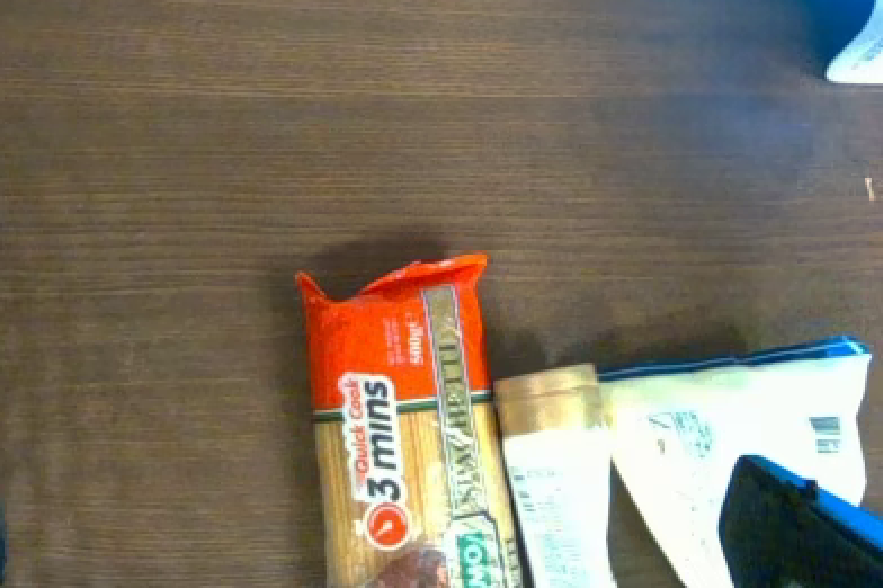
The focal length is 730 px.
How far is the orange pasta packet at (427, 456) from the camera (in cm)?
32.4
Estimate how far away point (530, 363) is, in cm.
37.3
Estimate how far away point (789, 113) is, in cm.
42.1
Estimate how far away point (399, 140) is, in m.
0.398
